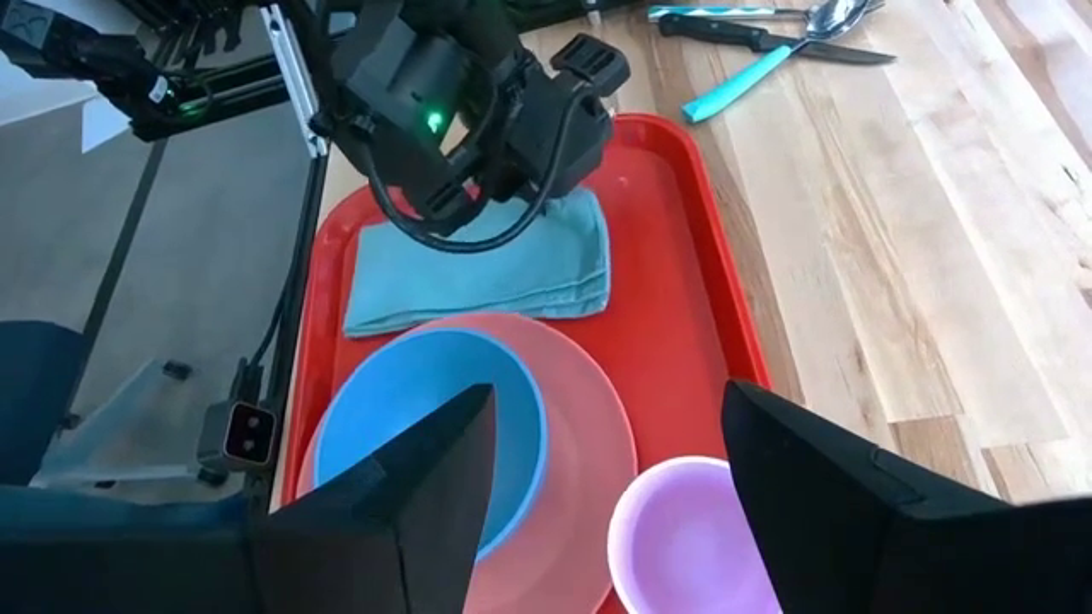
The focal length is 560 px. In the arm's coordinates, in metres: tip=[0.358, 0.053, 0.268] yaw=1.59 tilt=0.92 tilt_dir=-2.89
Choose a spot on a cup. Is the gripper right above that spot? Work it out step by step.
Cup: pixel (693, 546)
Where the gripper would land: (699, 543)
Gap right in the image ≈ -0.003 m
Gap up in the image ≈ -0.001 m
Image right, in the arm's axes = (cos(yaw), sin(yaw)) = (cos(1.59), sin(1.59)) = (-0.019, 1.000)
Image up, in the arm's axes = (-sin(yaw), cos(yaw)) = (-1.000, -0.019)
Move = gap right × image right + gap up × image up = -0.003 × (-0.019, 1.000) + (-0.001) × (-1.000, -0.019) = (0.001, -0.003) m
Target = tip + move = (0.358, 0.053) + (0.001, -0.003) = (0.359, 0.050) m
Distance to move = √(0.001² + (-0.003)²) = 0.003 m
Lined up (within 0.02 m)? 0.003 < 0.02, so yes
